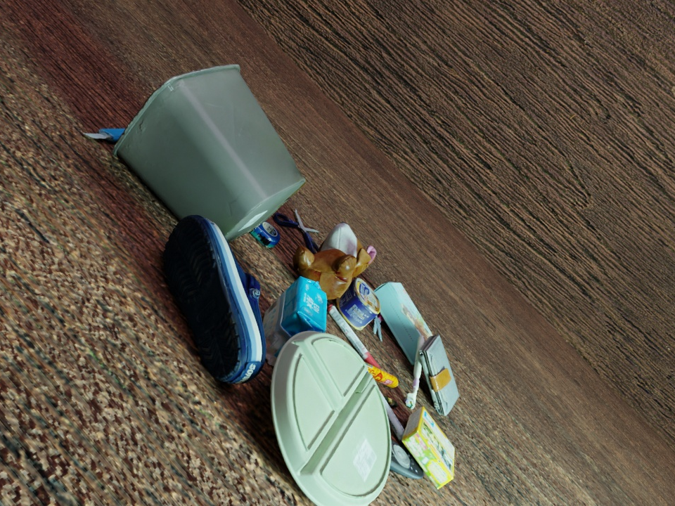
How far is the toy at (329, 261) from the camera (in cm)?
120.1
